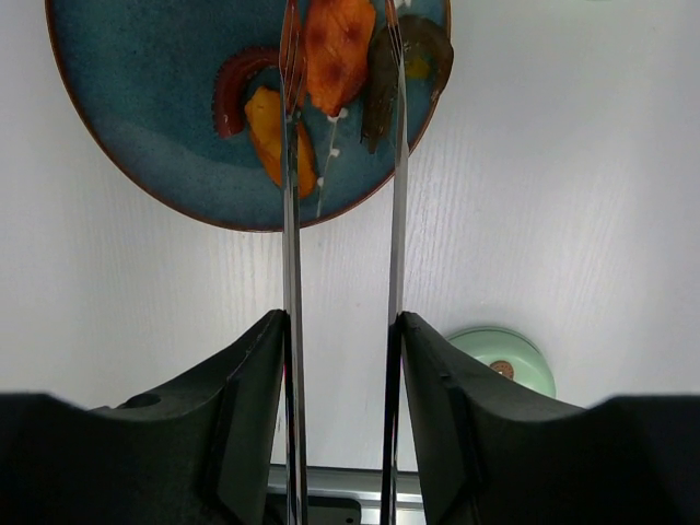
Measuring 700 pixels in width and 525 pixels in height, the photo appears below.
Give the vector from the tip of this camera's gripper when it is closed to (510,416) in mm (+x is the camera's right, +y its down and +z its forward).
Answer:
(24, 2, -90)

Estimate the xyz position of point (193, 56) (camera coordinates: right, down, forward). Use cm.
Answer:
(-9.3, -12.3, 24.7)

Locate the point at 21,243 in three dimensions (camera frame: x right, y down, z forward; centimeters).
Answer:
(-23.0, -1.6, 29.4)

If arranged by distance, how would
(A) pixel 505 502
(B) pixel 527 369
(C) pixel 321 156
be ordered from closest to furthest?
(A) pixel 505 502 → (C) pixel 321 156 → (B) pixel 527 369

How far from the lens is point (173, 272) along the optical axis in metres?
0.303

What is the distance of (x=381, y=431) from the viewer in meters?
0.352

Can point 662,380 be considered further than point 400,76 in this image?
Yes

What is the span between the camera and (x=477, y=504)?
70 mm

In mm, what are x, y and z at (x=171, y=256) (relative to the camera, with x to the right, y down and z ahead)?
(-127, -7, 299)

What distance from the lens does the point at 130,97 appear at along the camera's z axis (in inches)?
9.70

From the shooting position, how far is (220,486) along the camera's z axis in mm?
73

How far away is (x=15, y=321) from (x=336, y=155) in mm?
270

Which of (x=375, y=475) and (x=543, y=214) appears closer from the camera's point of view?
(x=543, y=214)

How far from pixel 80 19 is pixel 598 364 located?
0.415m

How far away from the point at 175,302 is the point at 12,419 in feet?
0.971

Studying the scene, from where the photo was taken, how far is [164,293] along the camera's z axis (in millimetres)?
308

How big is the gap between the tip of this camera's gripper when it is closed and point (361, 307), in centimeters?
16.6

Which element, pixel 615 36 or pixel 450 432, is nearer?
pixel 450 432

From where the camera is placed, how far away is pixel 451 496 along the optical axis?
0.266 feet

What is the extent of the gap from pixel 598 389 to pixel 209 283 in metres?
0.316

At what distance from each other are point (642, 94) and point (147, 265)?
34.8 cm

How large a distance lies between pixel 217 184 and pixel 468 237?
0.171 meters

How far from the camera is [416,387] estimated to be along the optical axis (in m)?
0.122

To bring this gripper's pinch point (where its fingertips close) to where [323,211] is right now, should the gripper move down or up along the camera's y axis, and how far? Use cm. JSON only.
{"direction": "up", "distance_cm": 5.3}

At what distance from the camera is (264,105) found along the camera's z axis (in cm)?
24.5

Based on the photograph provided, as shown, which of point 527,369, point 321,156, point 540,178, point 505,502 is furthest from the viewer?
point 527,369

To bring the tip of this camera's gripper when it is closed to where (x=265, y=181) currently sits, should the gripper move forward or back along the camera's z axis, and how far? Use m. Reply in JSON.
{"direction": "forward", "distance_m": 0.113}
